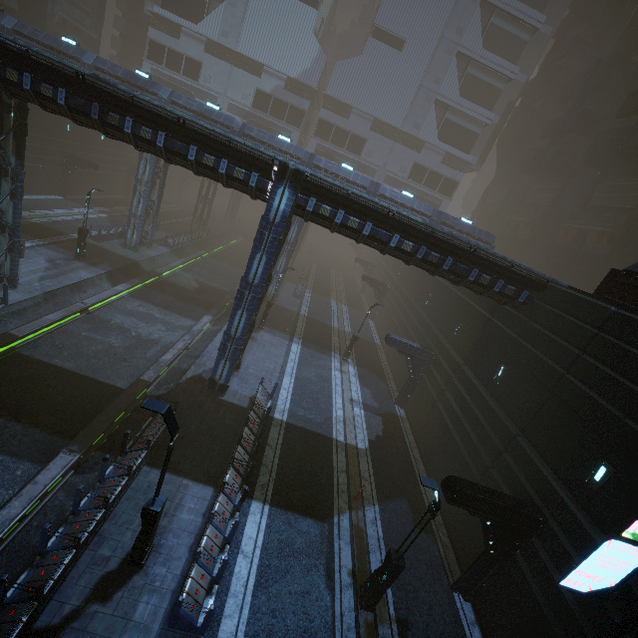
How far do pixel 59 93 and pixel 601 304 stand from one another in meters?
22.3

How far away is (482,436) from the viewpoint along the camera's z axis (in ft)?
49.2

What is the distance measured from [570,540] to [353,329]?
84.9ft

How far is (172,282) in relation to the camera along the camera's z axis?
30172mm

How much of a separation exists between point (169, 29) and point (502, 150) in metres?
54.2

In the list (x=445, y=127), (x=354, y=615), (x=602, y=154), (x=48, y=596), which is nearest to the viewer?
(x=48, y=596)

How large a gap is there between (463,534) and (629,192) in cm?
3457

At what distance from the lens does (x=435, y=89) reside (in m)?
45.6

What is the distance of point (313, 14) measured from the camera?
43094mm

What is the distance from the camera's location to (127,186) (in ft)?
154

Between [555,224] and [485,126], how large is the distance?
68.6 ft

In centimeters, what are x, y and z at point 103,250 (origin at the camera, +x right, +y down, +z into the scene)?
(-1880, -595, 2778)

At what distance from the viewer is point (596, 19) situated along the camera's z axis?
42031 mm

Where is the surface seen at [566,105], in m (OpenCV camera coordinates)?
(31.01, -26.77, 39.94)

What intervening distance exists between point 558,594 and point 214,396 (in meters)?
15.4

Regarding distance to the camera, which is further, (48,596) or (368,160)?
(368,160)

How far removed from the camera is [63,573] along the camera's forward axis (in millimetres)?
8328

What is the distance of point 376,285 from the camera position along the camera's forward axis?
127 ft

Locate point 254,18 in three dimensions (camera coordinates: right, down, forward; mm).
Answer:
(-8762, -40956, 43469)

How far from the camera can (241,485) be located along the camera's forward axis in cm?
1281

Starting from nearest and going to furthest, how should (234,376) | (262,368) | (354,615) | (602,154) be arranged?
(354,615)
(234,376)
(262,368)
(602,154)

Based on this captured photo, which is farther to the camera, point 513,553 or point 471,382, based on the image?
point 471,382

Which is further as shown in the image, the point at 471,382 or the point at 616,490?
the point at 471,382
